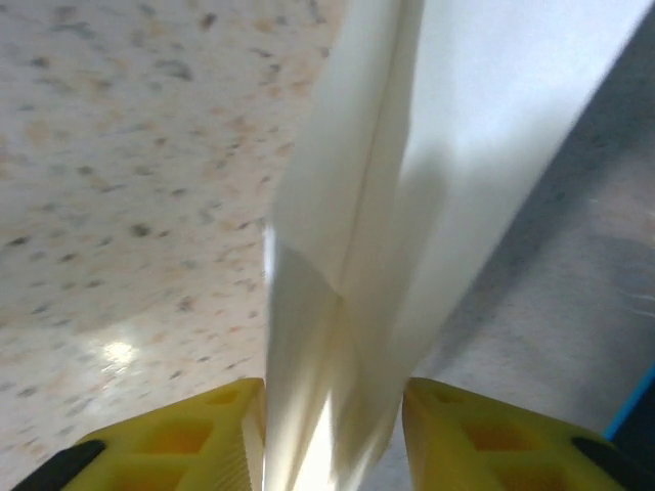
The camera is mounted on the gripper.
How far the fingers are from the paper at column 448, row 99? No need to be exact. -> about 0.09 metres
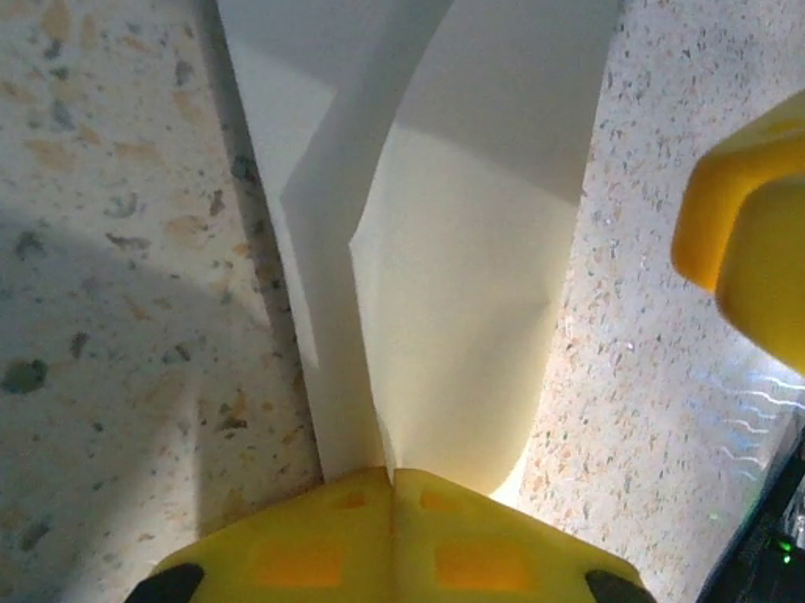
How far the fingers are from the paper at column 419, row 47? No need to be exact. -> about 0.07 metres
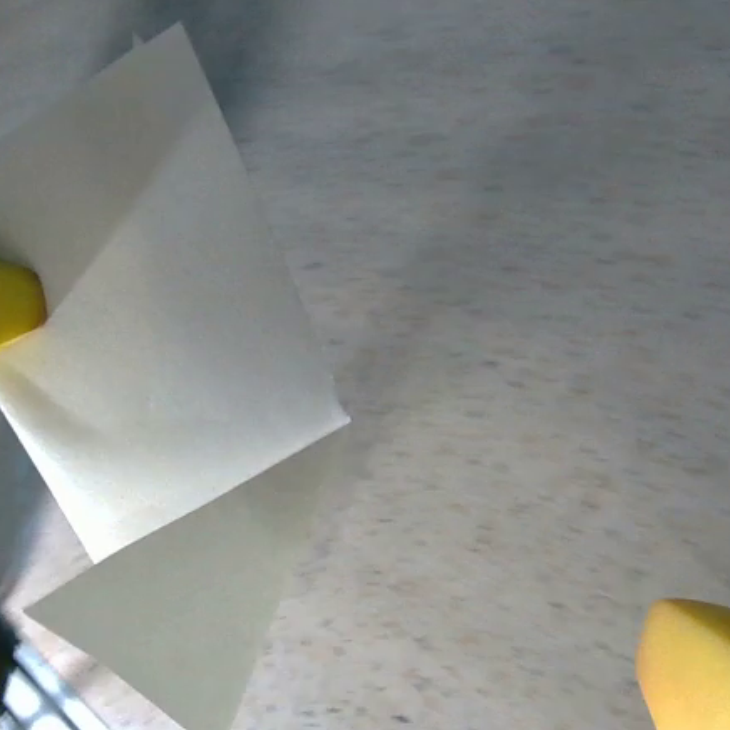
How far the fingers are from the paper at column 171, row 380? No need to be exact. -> about 0.09 metres
